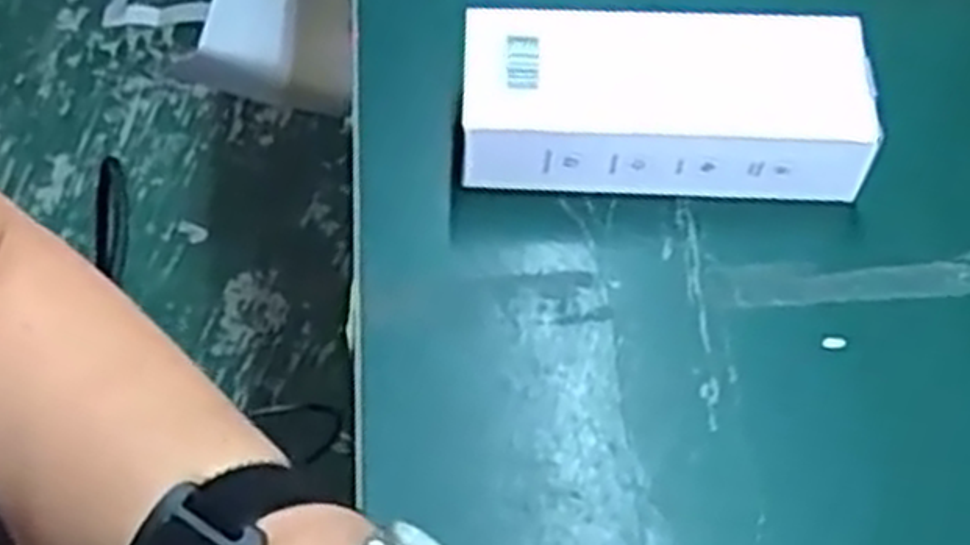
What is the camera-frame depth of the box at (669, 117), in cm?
48.7
